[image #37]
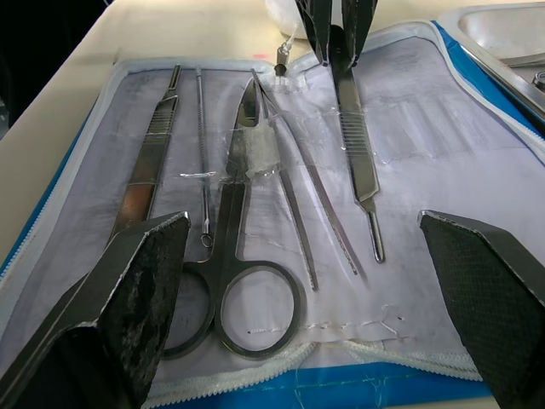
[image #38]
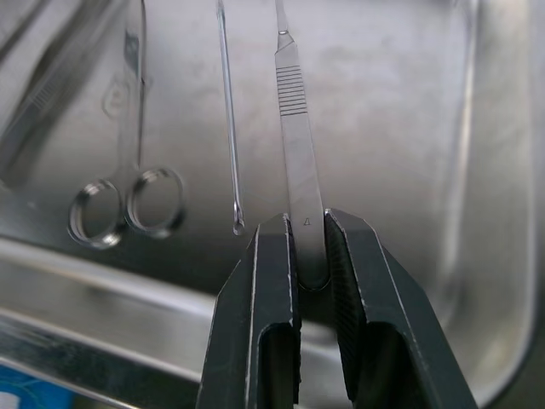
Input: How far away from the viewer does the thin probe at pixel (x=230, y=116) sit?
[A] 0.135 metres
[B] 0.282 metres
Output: A
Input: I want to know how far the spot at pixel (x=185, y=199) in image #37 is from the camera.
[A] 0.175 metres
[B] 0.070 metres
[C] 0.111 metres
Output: C
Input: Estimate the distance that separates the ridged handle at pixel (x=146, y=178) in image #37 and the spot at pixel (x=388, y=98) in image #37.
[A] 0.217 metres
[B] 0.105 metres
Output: B
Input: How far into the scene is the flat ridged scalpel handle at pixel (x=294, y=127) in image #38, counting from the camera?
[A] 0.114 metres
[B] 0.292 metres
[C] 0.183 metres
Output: A
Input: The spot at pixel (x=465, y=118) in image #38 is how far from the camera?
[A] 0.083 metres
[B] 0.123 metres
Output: B
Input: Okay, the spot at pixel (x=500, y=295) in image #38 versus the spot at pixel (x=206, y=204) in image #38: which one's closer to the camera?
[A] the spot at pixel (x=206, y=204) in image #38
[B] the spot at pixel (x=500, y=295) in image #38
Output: B
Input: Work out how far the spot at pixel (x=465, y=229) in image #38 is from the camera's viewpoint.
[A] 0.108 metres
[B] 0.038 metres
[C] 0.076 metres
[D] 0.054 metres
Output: A
